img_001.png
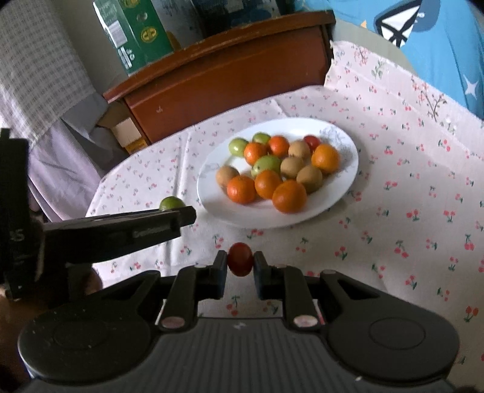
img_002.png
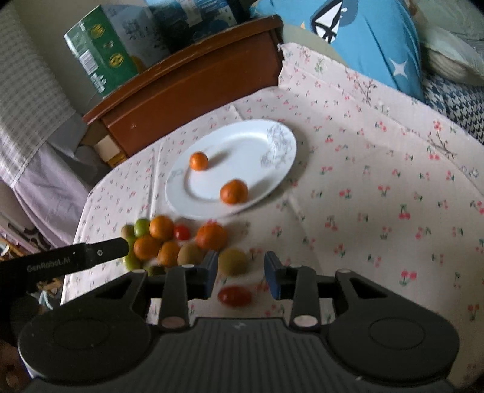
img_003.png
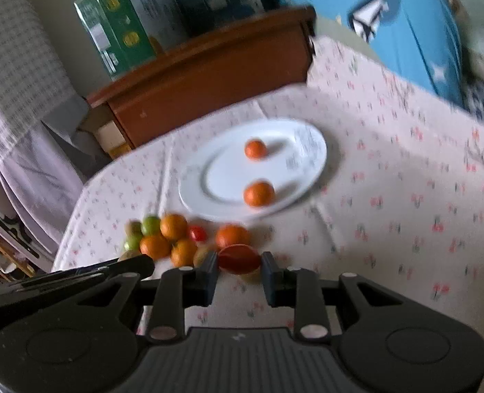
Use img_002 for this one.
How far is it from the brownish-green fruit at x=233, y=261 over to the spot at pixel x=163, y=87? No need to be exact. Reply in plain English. Taking depth into account, the brownish-green fruit at x=233, y=261 and the spot at pixel x=163, y=87 are 41 cm apart.
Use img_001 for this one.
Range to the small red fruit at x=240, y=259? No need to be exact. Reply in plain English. The camera is separated from the small red fruit at x=240, y=259 by 13 cm.
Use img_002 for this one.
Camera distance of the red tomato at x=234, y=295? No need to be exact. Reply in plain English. From the lens, the red tomato at x=234, y=295 is about 18 cm away.
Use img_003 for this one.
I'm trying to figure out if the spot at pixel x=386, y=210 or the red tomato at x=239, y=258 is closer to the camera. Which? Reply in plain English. Of the spot at pixel x=386, y=210 and the red tomato at x=239, y=258, the lower depth value goes to the red tomato at x=239, y=258.
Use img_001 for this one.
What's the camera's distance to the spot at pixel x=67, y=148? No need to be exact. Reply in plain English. From where the picture was taken, the spot at pixel x=67, y=148 is about 49 cm away.
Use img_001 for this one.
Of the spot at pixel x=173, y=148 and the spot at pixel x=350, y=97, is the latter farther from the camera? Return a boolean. False
